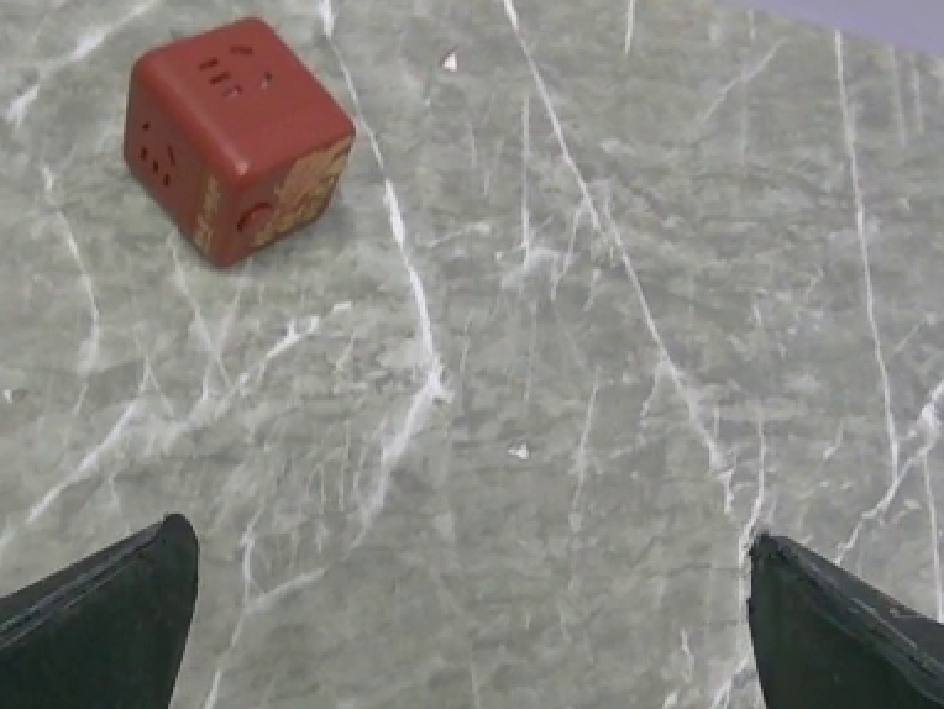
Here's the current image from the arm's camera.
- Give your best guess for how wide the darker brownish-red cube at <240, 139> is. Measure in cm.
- 8 centimeters.
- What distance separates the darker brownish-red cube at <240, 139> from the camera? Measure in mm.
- 315 millimeters.
